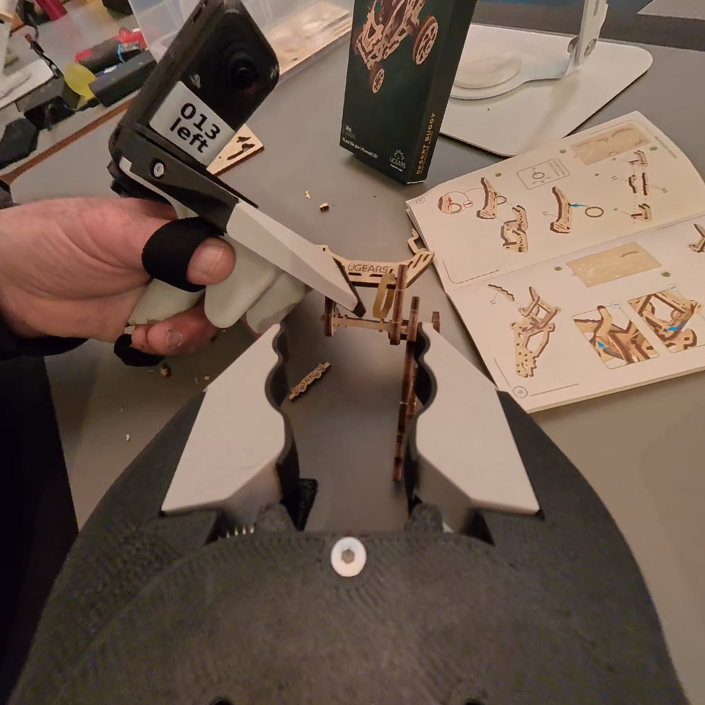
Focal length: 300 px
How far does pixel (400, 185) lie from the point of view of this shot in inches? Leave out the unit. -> 9.9
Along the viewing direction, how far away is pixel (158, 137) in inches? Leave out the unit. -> 5.6
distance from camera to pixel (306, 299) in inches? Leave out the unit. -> 8.6
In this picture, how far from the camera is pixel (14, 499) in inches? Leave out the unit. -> 7.6
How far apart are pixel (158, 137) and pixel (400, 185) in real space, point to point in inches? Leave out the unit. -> 7.0
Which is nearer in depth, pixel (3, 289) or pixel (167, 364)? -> pixel (3, 289)
